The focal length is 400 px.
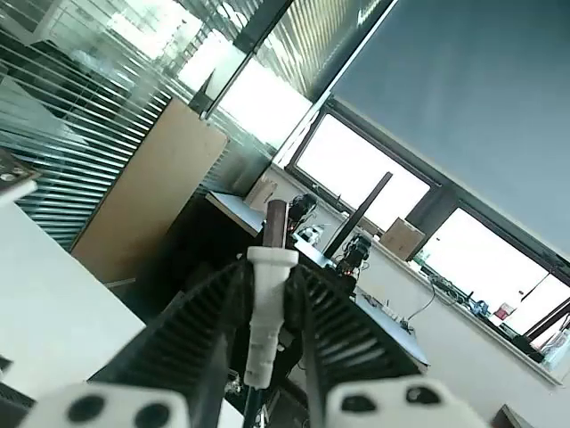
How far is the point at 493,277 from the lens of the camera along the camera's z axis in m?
2.358

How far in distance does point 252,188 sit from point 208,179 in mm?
701

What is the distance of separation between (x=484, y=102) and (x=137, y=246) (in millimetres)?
1992

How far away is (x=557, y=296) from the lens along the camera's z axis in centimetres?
225.7

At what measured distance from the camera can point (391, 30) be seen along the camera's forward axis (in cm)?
247.0

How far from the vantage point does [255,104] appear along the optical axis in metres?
1.737

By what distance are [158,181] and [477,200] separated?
5.871 feet

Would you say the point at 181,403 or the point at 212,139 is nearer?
the point at 181,403

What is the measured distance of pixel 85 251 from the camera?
1.301 m

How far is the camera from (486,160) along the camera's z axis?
2252 millimetres

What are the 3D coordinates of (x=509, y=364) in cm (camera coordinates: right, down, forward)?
(126.6, 85.6, 223.1)

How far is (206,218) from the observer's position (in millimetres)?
2046

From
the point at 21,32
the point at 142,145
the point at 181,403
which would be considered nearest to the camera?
the point at 181,403

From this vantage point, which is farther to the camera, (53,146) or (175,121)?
(175,121)

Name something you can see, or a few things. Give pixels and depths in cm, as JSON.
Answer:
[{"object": "plug", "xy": [264, 326], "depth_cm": 12.8}]

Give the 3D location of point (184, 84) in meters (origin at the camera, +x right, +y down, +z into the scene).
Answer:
(-0.297, -0.389, 1.271)

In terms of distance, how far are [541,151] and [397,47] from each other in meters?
0.995

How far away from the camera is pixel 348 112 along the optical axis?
2.538 meters
